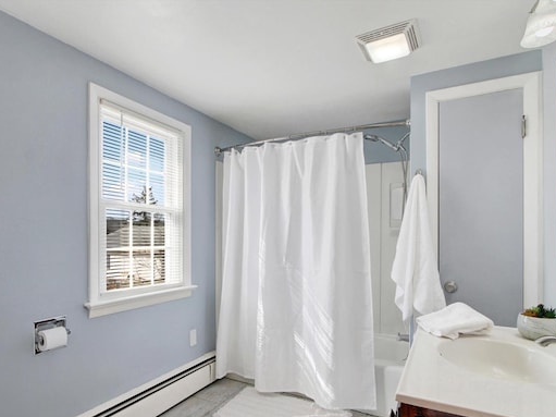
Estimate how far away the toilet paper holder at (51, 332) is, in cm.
168.6
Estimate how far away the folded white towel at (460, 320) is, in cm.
145.3
